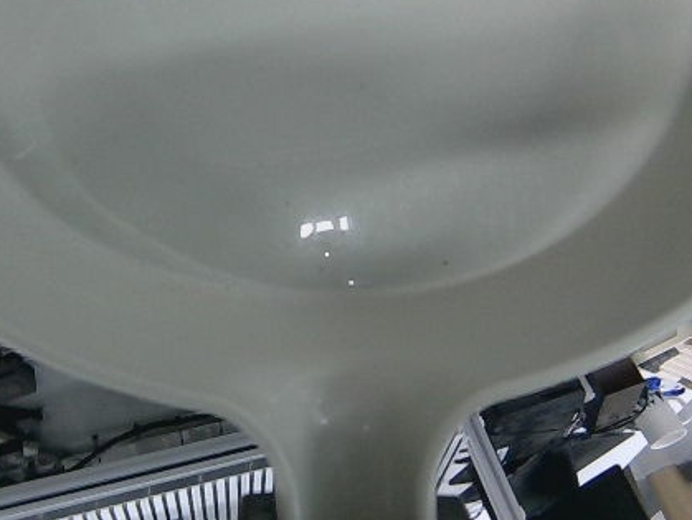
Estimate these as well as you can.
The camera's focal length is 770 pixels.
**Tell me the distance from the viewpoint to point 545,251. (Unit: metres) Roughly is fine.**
0.20

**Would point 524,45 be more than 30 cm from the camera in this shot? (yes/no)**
No

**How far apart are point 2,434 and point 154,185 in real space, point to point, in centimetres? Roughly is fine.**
215

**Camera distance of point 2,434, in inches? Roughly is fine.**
82

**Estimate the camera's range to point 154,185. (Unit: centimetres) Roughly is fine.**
20

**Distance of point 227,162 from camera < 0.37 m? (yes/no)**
Yes

